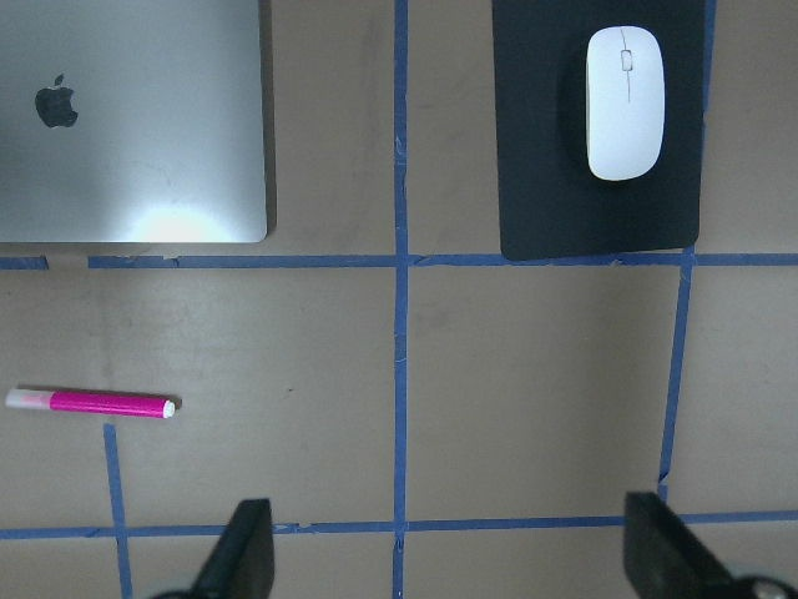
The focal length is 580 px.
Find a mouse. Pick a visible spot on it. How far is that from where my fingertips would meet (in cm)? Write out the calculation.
Where the fingertips would meet: at (444, 508), depth: about 16.0 cm
Mouse: at (625, 86), depth: about 42.1 cm
Ahead = object depth - fingertip depth = 42.1 - 16.0 = 26.1 cm
Right of the fingertips: about 15.1 cm
Down from the fingertips: about -21.2 cm
Total distance = sqrt(ahead^2 + right^2 + down^2) = sqrt(26.1^2 + 15.1^2 + (-21.2)^2) = 36.9 cm
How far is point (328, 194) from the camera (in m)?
0.459
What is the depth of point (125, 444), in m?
0.495
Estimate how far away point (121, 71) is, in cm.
42.6
